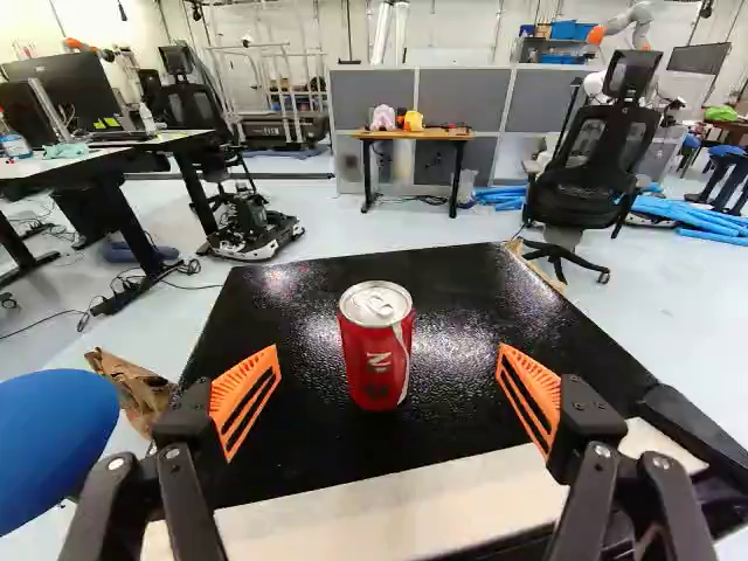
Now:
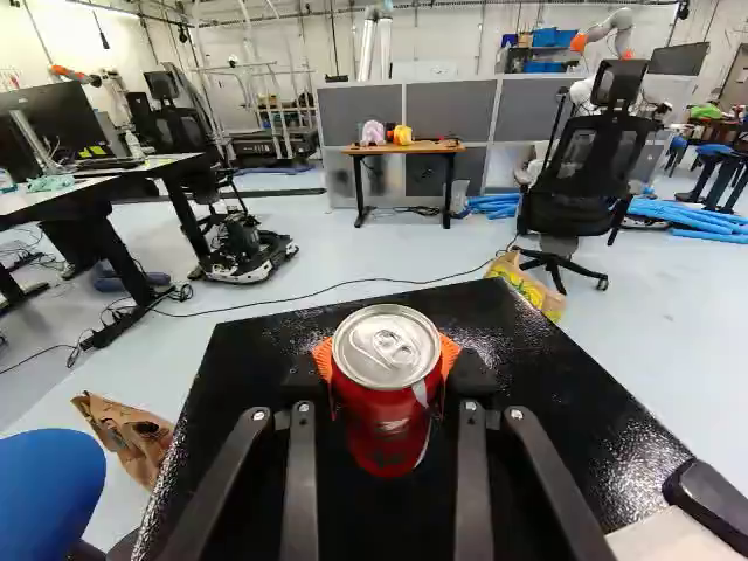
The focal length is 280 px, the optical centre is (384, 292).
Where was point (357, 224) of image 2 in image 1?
[363, 210]
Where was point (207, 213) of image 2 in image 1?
[216, 192]
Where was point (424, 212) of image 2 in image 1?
[431, 201]
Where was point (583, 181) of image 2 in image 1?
[590, 172]
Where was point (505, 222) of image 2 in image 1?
[511, 214]
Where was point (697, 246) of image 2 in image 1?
[701, 246]
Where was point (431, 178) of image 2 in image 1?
[440, 166]
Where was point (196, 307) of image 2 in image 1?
[203, 281]
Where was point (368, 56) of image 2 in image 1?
[383, 41]
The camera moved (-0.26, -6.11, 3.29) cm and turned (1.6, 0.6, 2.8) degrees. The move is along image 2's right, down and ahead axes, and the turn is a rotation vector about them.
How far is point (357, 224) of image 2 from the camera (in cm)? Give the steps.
Match in image 1: (363, 210)
Lens distortion: small
Corrected for the turn = (363, 210) rotated by (-1.6, -0.6, -2.8) degrees = (356, 220)
Disparity in y = 220 - 224 = -4 px, too small to triangulate
Estimated depth: about 274.7 cm
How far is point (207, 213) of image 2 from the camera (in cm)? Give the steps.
Match in image 1: (216, 192)
Lens distortion: small
Corrected for the turn = (216, 192) rotated by (-1.6, -0.6, -2.8) degrees = (209, 208)
Disparity in y = 208 - 213 = -5 px, too small to triangulate
Estimated depth: about 335.6 cm
